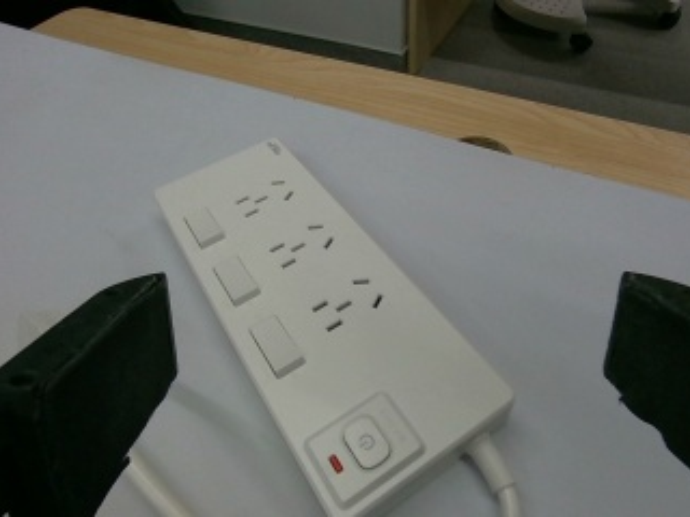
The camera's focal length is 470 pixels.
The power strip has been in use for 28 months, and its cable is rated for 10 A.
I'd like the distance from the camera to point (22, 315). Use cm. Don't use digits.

twenty-one centimetres

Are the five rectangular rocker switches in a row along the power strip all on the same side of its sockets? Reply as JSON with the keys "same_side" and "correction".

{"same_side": true, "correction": "There are three rectangular rocker switches in the row, not five."}

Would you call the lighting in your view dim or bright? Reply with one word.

Dim

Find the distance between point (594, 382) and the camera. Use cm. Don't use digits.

twenty-one centimetres

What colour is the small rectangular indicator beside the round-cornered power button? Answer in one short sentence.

The small indicator is red.

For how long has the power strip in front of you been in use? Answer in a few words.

28 months

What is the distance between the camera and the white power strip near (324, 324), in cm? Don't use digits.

twenty-one centimetres

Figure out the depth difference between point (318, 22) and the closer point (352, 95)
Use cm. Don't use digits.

one hundred nine centimetres

